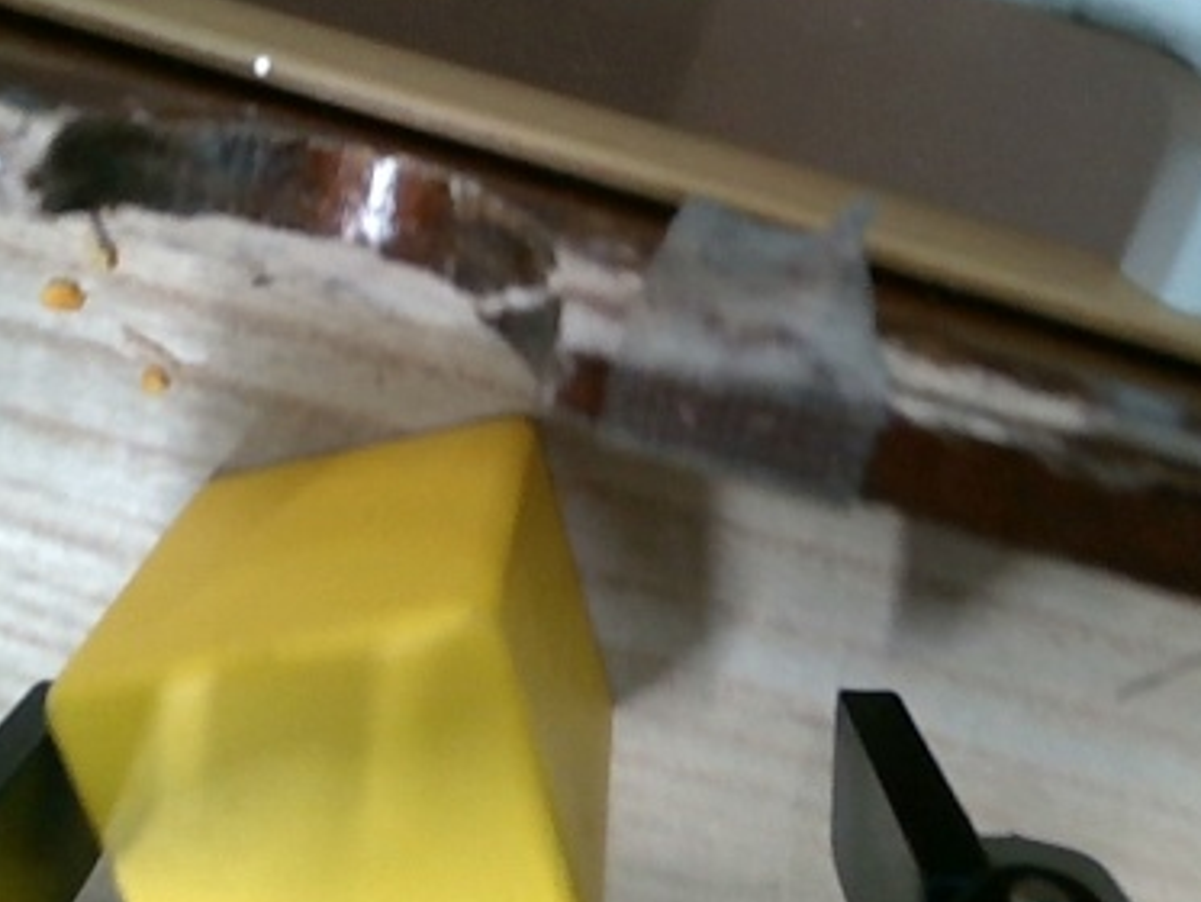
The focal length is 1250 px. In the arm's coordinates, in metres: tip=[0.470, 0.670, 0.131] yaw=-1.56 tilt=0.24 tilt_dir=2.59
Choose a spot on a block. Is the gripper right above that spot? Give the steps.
Block: pixel (336, 713)
Going straight down, the gripper lands at: (479, 719)
Gap right in the image ≈ -0.008 m
Gap up in the image ≈ 0.025 m
Image right, in the arm's axes = (cos(yaw), sin(yaw)) = (cos(-1.56), sin(-1.56)) = (0.011, -1.000)
Image up, in the arm's axes = (-sin(yaw), cos(yaw)) = (1.000, 0.011)
Move = gap right · image right + gap up · image up = -0.008 · (0.011, -1.000) + 0.025 · (1.000, 0.011) = (0.025, 0.008) m
Target = tip + move = (0.470, 0.670) + (0.025, 0.008) = (0.495, 0.678) m
Length of the move = √(0.025² + 0.008²) = 0.026 m
Lined up (within 0.02 m)? 0.026 ≥ 0.02, so no
